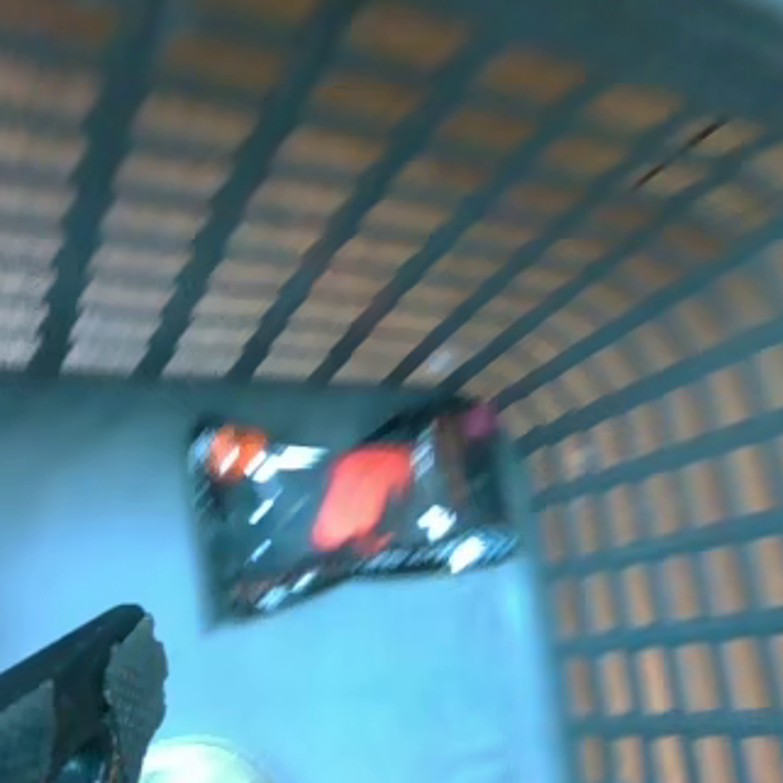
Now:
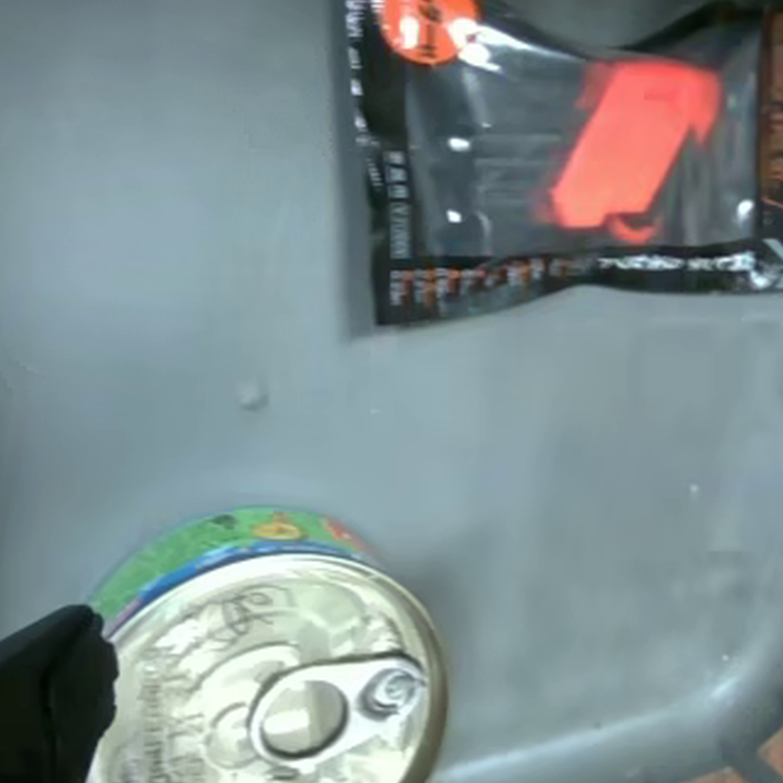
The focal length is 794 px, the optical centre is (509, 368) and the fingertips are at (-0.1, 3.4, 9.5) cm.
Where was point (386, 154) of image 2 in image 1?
[218, 524]
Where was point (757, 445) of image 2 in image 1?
[491, 666]
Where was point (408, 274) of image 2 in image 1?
[237, 585]
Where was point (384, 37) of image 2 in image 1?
[214, 465]
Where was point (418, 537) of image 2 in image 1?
[266, 754]
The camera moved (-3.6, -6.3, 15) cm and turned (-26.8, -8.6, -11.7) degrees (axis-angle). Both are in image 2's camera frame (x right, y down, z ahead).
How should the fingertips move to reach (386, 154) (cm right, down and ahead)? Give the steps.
In image 1: (218, 524)
Lens distortion: small
Corrected for the turn = (218, 524) rotated by (26.8, 8.6, 11.7) degrees = (354, 97)
Shift in y = 97 - 154 = -57 px
Pixels from centre = 97 - 368 = -271 px
Depth = (focal length · move down - pixels from centre · move ahead) / shift = (794 · (-6.3) - (-271) · 15) / (-57) = (-5002.2 - (-4065)) / (-57) = -937.2 / (-57) = 16.4 cm
Right of the camera = (x - centre x) · depth / focal length = (386 - 509) · 16.4 / 794 = -2.5 cm
Down from the camera = (y - centre y) · depth / focal length = (154 - 368) · 16.4 / 794 = -4.4 cm
Offset = (right, down, depth) - fingertips = (-2.5, -4.4, 16.4) - (-0.1, 3.4, 9.5) = (-2.4, -7.8, 6.9) cm
If I closed now, would that point be between the fingertips? no
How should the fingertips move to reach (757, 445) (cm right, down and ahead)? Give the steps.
In image 1: (491, 666)
Lens distortion: small
Corrected for the turn = (491, 666) rotated by (26.8, 8.6, 11.7) degrees = (590, 286)
Shift in x = 590 - 757 = -167 px
Pixels from centre = 590 - 509 = 81 px
Depth = (focal length · move right - pixels from centre · move ahead) / shift = (794 · (-3.6) - 81 · 15) / (-167) = (-2858.4 - 1215) / (-167) = -4073.4 / (-167) = 24.4 cm
Right of the camera = (x - centre x) · depth / focal length = (757 - 509) · 24.4 / 794 = 7.6 cm
Down from the camera = (y - centre y) · depth / focal length = (445 - 368) · 24.4 / 794 = 2.4 cm
Offset = (right, down, depth) - fingertips = (7.6, 2.4, 24.4) - (-0.1, 3.4, 9.5) = (7.7, -1.0, 14.9) cm
If I closed now, would that point be between the fingertips? no
